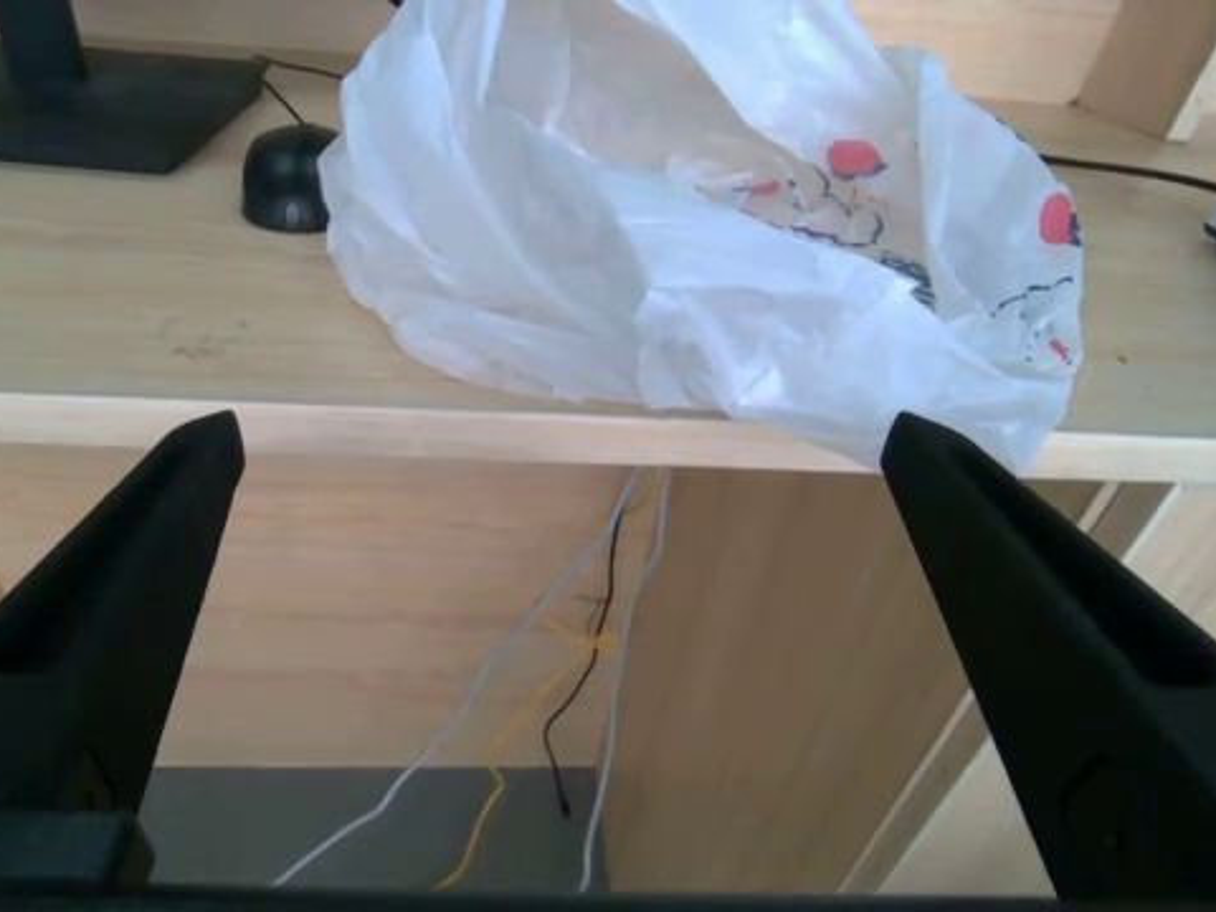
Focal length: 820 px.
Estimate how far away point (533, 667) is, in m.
1.021
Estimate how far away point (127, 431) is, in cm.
26.2
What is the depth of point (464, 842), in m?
1.089
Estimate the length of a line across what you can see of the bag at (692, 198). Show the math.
Real size ~ 28.2 cm
Endpoints: (345, 128), (1079, 278)
Size in pixels = sqrt((1079 - 345)**2 + (278 - 128)**2) = 749 px
